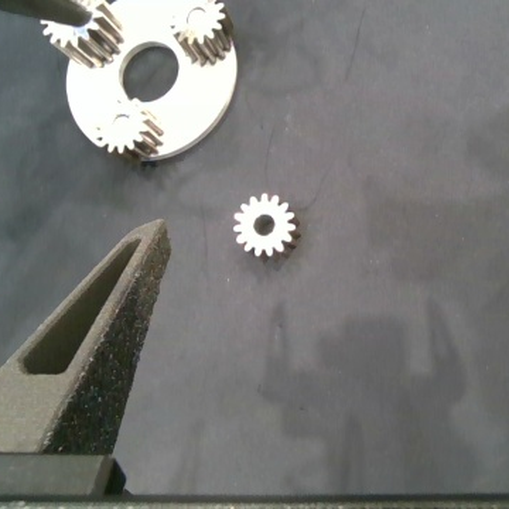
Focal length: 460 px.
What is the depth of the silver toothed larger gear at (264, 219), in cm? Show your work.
Real size ≈ 4.0 cm
Edge pixels: (260, 198), (271, 256)
Size in pixels = √((271 − 260)² + (256 − 198)²) = 59 px
Depth = focal length × real size ÷ size in pixels = 460 × 4.0 ÷ 59 = 31.2 cm
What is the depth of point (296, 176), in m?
0.33
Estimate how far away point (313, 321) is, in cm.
31.7
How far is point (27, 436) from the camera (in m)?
0.07
